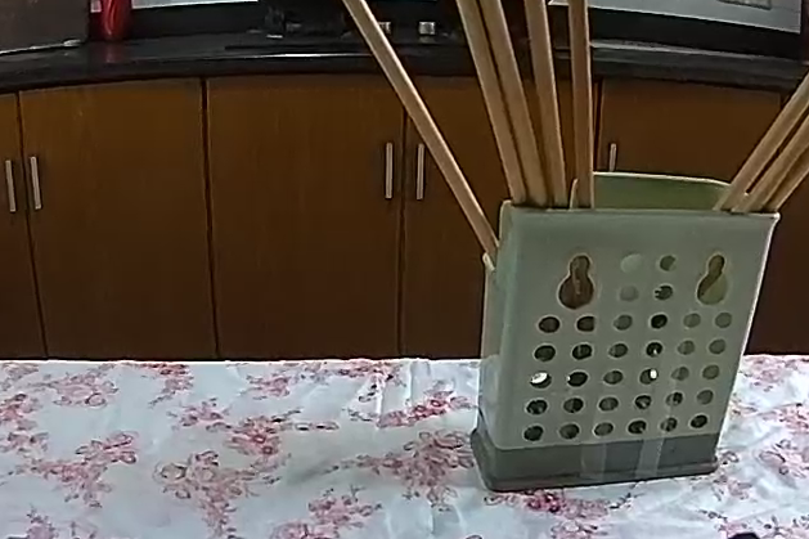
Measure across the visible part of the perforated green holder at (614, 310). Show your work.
Real size ≈ 15.4 cm
Edges: (611, 481), (638, 175)
Size in the image = √((638 − 611)² + (481 − 175)²) = 307 px
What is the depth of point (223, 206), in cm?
149.6
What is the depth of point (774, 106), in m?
1.460
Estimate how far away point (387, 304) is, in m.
1.592
